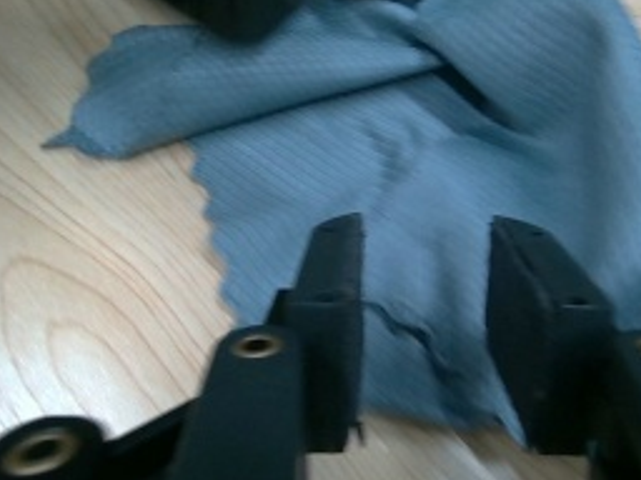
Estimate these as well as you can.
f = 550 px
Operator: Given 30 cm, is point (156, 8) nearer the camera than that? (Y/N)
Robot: Y
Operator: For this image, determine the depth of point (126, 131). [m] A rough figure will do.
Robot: 0.16 m
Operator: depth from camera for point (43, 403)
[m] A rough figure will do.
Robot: 0.13 m
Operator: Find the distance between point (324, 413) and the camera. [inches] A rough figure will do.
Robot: 3 in
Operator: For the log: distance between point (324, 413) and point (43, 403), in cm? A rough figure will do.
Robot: 8 cm
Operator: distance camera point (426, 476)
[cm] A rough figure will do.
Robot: 12 cm
